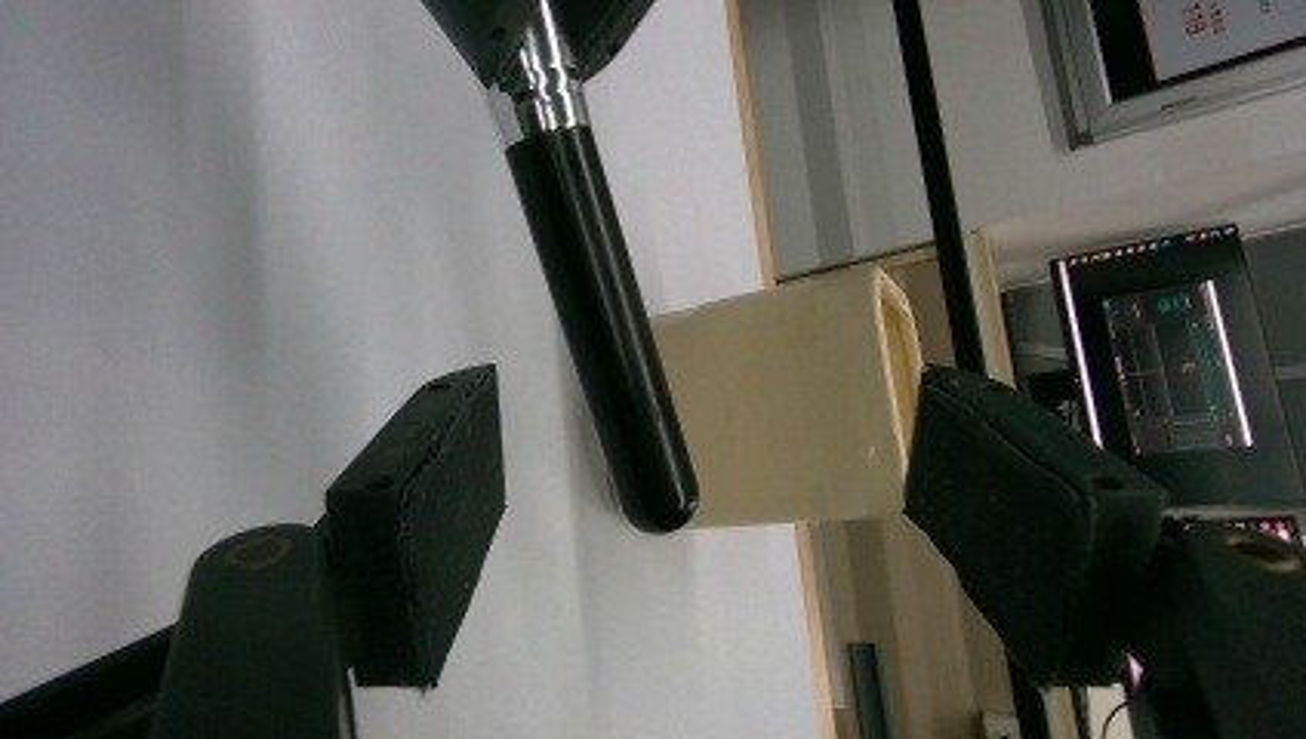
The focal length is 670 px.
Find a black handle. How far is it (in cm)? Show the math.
Location: (555, 164)
Edges: (546, 134), (667, 532)
Size in pixels = √((667 − 546)² + (532 − 134)²) = 416 px
Physical size ≈ 7.7 cm
Depth = focal length × physical size / size in pixels = 670 × 7.7 / 416 = 12.4 cm
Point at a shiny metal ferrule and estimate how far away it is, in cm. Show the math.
Location: (537, 93)
Edges: (492, 87), (571, 61)
Size in pixels = √((571 − 492)² + (87 − 61)²) = 83 px
Physical size ≈ 1.5 cm
Depth = focal length × physical size / size in pixels = 670 × 1.5 / 83 = 12.1 cm
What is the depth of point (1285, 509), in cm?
139.4
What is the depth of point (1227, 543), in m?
0.06
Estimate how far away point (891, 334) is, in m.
0.27
